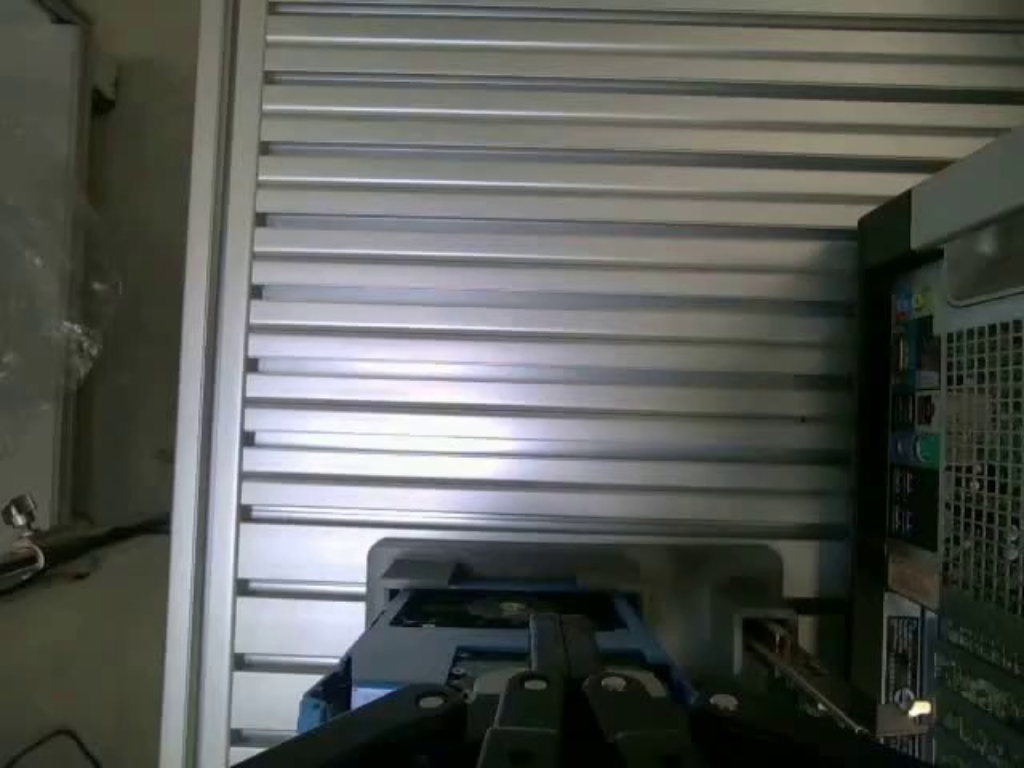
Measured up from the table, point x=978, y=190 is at 9.6cm.
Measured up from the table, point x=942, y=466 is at 5.6cm.
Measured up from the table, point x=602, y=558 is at 0.0cm.
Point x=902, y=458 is 2.9cm above the table.
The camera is 33.6cm above the table.
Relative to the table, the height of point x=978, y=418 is 7.7cm.
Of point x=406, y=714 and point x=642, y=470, point x=406, y=714 is higher.
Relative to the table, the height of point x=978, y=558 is 7.7cm.
